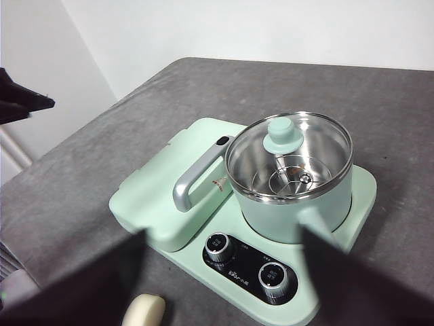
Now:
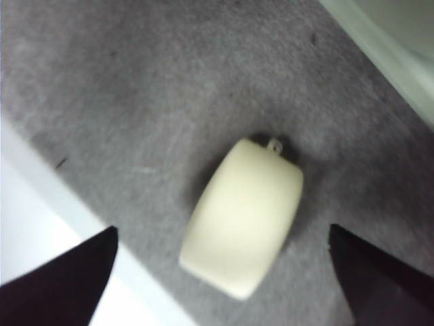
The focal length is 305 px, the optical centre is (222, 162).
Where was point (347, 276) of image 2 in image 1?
on the gripper
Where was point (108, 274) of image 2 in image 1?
on the gripper
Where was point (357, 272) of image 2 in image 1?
on the gripper
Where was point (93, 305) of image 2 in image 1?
on the gripper
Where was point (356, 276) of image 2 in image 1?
on the gripper
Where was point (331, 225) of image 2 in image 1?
on the gripper
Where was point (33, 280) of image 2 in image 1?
on the gripper
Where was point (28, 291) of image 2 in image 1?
on the gripper
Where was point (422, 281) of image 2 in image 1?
on the gripper
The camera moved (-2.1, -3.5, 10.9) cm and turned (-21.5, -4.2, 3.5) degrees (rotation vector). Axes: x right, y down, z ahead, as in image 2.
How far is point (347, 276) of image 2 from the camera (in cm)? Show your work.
Match in image 1: it moves with the camera, so can't triangulate
Depth ≈ 10.6 cm
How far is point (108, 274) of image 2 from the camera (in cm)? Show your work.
Match in image 1: it moves with the camera, so can't triangulate
Depth ≈ 11.3 cm
